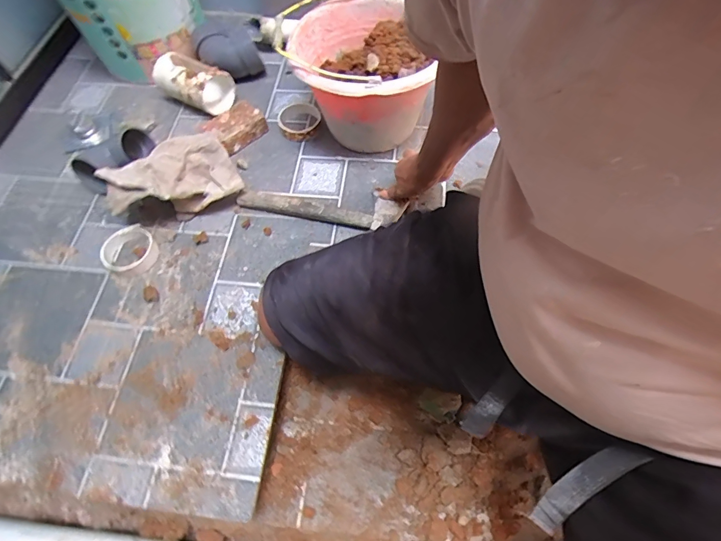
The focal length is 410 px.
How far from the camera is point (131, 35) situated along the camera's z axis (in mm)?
879

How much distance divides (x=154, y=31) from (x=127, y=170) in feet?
1.319

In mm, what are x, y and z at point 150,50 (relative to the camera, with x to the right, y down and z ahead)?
(-470, -492, 915)

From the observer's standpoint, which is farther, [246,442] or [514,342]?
[246,442]

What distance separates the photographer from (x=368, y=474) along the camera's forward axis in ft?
2.134

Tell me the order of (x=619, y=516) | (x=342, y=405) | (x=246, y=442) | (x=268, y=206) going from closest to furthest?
(x=619, y=516) → (x=246, y=442) → (x=342, y=405) → (x=268, y=206)

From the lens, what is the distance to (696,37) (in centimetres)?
14.7

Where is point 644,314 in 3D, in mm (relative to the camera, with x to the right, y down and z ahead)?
(159, 25, 230)

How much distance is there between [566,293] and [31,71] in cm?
134.8

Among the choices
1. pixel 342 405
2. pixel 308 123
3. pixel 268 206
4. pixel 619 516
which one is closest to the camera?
pixel 619 516

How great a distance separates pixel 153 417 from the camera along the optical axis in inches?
24.57

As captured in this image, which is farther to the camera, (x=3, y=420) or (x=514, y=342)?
(x=3, y=420)

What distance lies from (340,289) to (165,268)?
1.313ft

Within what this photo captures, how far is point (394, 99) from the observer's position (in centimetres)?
75.8

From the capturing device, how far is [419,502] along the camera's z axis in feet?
2.026

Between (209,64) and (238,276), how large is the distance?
0.534 meters

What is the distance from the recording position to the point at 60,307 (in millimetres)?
731

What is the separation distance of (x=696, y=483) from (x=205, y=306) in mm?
659

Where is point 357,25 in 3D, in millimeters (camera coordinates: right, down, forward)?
(-6, -499, 833)

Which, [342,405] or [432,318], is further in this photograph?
[342,405]

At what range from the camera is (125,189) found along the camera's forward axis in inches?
27.44

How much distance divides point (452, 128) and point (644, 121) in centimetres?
39.0

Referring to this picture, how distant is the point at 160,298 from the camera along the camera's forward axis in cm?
71.2
